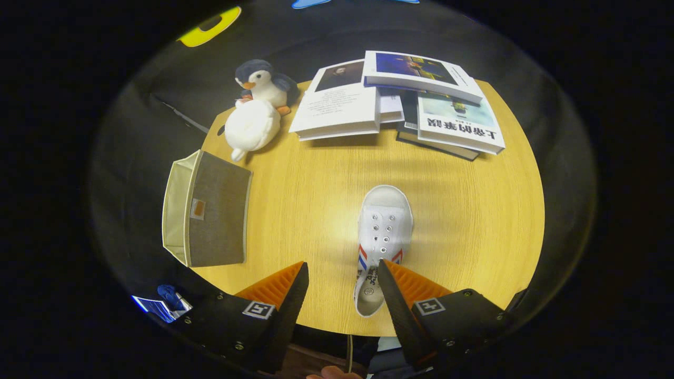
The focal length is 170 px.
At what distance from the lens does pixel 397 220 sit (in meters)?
0.252

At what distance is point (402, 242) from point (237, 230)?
359 mm

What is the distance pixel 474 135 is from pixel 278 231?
1.447 feet

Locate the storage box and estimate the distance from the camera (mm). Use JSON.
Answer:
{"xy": [218, 210], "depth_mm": 300}

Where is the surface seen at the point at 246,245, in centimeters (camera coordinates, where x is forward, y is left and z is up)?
(36.9, 23.9, -14.1)

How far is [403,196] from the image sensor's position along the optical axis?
0.267 meters

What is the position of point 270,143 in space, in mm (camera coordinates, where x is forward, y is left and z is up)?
(427, 196, 165)

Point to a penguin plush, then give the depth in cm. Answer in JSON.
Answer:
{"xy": [260, 79], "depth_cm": 28.5}

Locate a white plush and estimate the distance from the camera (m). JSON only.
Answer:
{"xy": [251, 125], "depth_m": 0.335}

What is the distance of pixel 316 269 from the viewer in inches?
12.11

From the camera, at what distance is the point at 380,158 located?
1.082 feet

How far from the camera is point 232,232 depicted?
1.099ft

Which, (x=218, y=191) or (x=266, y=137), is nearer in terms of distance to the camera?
(x=218, y=191)

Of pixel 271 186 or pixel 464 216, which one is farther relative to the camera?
pixel 271 186

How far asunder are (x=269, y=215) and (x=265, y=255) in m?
0.107

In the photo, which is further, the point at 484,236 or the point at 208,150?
the point at 208,150

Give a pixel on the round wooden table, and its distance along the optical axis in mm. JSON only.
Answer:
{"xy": [474, 210], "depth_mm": 254}

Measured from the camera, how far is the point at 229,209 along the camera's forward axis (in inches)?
13.08

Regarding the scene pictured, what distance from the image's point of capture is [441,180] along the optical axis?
0.286 meters

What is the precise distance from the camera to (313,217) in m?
0.338

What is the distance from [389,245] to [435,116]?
25.8cm
